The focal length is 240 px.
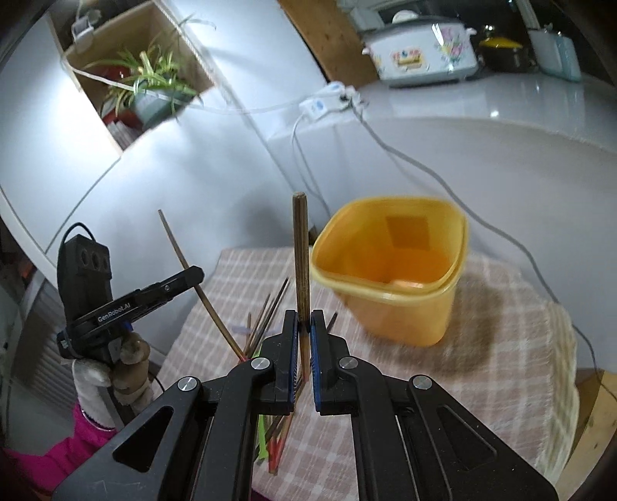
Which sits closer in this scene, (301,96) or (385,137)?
(385,137)

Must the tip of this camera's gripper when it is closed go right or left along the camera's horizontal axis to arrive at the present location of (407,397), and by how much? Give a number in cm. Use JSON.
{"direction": "right", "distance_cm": 3.2}

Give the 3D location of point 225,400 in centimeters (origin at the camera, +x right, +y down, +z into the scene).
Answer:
(-2.4, 4.3, 5.9)

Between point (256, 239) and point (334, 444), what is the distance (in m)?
0.546

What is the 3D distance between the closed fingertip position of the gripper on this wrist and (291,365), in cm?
5.1

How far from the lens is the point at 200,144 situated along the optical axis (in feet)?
1.577

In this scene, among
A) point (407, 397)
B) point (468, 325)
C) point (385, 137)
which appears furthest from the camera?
point (385, 137)

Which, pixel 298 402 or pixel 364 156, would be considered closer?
pixel 298 402

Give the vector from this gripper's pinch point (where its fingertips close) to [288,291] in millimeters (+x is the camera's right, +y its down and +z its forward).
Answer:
(-29, 26, 283)

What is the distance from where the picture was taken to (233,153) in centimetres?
53.8

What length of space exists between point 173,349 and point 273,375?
0.495 m

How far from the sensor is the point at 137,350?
0.591 ft

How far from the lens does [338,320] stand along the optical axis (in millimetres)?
327

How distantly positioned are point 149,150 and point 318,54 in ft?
1.843

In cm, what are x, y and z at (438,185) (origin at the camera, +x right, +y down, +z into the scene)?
(20.8, -10.9, 31.4)

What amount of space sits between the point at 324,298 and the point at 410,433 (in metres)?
0.316

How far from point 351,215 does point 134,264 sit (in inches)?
19.84

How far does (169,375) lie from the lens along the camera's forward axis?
0.393 meters

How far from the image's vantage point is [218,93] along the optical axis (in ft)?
1.497

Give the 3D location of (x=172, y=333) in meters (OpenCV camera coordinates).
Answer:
(-0.366, 0.216, 0.565)

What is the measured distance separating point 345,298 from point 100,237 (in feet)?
1.746

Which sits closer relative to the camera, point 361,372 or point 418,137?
point 361,372

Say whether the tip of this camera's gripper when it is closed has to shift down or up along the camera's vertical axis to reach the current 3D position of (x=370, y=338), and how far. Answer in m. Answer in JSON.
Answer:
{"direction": "down", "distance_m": 0.070}

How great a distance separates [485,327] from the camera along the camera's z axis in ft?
0.684

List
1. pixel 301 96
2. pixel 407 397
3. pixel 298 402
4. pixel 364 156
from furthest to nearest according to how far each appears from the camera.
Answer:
pixel 301 96
pixel 364 156
pixel 298 402
pixel 407 397

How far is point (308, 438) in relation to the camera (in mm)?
222

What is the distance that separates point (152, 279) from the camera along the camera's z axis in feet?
1.638
